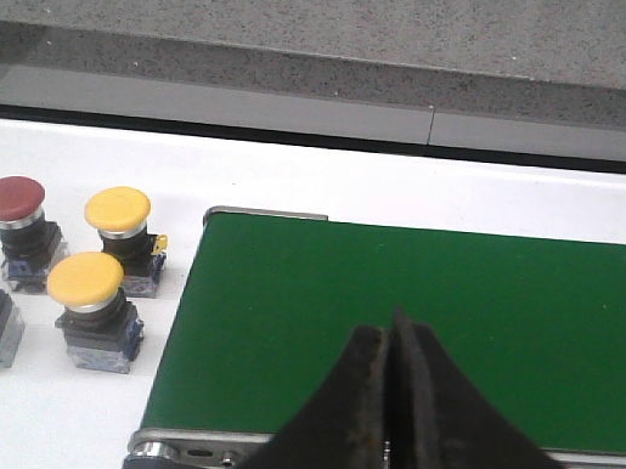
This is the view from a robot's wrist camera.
Suppose the picture were reflected as in a mirror. Where would the gripper sit relative to the yellow button seen at x=84, y=278, right or left?
=> left
From the point of view of a person staring straight into this camera, is the red button seen at x=21, y=196 toward their right or left?
=> right
